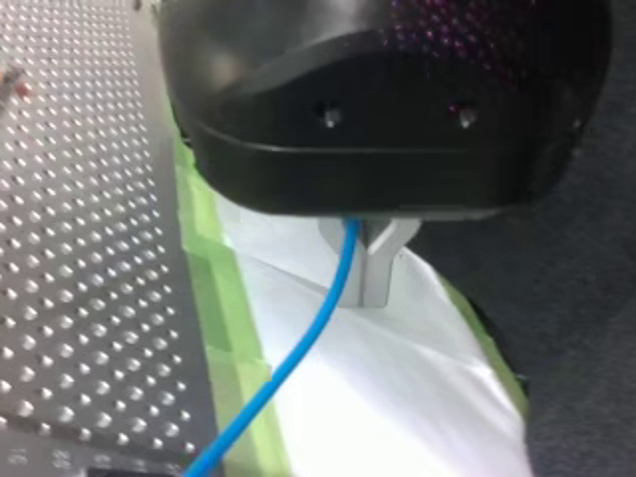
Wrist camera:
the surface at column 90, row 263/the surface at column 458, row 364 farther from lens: the surface at column 458, row 364
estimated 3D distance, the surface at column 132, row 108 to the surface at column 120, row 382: 31.4 centimetres
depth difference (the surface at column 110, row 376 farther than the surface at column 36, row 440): 5.3 centimetres
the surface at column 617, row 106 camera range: 70.2 centimetres
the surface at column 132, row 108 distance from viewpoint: 56.9 centimetres
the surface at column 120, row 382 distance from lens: 33.7 centimetres
